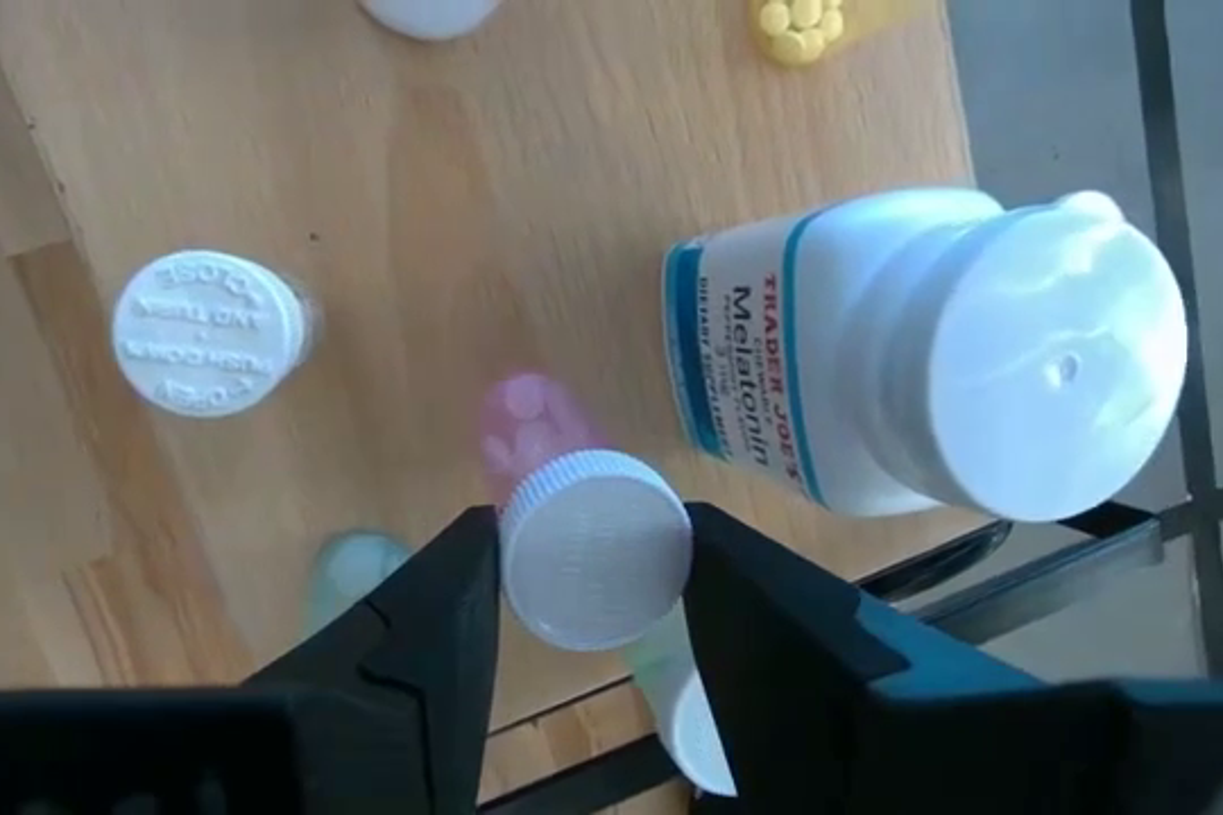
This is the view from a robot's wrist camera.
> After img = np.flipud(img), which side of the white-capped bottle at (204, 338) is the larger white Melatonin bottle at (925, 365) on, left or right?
Right.
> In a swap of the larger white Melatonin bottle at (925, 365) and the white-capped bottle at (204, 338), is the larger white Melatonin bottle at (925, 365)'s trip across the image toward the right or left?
Left.
